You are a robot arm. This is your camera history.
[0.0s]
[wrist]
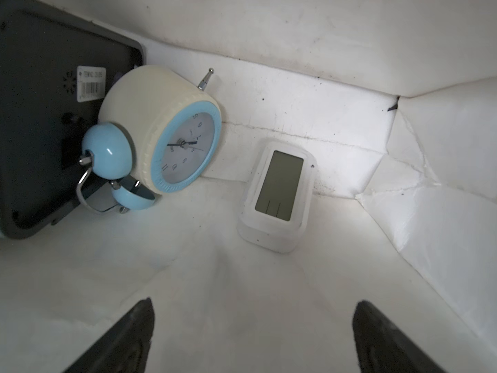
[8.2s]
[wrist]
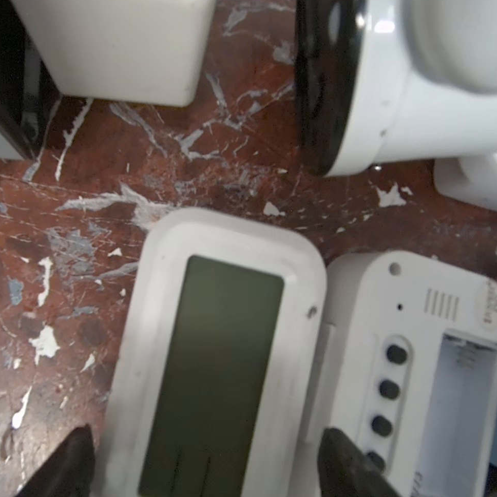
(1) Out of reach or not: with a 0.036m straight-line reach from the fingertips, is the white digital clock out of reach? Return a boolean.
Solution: False
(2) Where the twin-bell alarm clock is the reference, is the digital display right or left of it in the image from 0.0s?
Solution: Right
